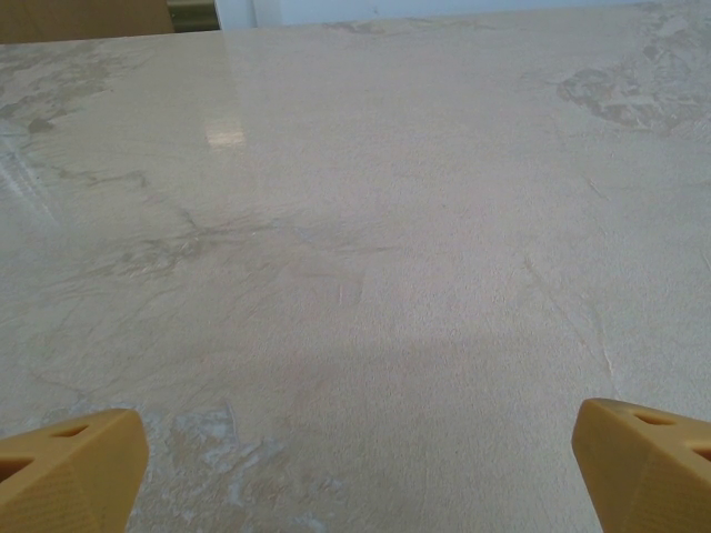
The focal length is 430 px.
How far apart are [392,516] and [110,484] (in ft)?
0.31

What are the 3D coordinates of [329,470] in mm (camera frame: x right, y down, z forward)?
(-8, 73, 152)

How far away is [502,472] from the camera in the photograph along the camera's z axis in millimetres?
151

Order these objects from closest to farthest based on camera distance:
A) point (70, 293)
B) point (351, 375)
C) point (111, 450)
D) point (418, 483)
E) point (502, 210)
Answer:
point (111, 450) < point (418, 483) < point (351, 375) < point (70, 293) < point (502, 210)

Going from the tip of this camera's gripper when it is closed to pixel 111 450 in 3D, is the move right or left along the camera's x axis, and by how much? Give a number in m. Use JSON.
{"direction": "left", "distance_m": 0.048}

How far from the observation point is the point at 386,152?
0.873 feet

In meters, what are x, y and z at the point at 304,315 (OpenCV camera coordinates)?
(-0.020, 0.023, 0.192)

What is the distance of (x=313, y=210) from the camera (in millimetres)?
234

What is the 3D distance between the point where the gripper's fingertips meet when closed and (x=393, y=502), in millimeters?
71

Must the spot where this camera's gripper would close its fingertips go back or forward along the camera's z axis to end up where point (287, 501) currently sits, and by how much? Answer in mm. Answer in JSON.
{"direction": "forward", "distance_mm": 52}

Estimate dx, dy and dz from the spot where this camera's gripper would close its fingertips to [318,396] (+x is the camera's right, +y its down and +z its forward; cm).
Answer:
(-1.4, 1.8, 7.5)

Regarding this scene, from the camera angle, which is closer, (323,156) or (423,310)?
(423,310)

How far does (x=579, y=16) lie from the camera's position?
1.278 feet

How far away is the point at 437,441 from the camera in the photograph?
0.16m

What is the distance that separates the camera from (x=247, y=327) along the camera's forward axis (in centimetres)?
18.9

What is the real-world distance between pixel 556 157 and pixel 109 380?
26.4 cm

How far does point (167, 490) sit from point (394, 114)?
247 mm

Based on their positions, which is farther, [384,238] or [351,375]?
[384,238]

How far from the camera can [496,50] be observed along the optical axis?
13.76 inches

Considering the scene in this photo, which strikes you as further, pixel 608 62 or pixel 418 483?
pixel 608 62

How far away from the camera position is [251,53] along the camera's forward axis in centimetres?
35.0

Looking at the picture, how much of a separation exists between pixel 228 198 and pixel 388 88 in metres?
0.15

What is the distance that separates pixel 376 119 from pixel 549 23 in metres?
0.22

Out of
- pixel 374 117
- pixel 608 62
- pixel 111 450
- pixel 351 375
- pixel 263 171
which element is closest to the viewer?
pixel 111 450

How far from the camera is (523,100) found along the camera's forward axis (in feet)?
0.99

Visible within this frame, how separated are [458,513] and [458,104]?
0.25 metres

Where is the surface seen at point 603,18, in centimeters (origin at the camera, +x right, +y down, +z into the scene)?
(22.8, -22.2, 38.7)
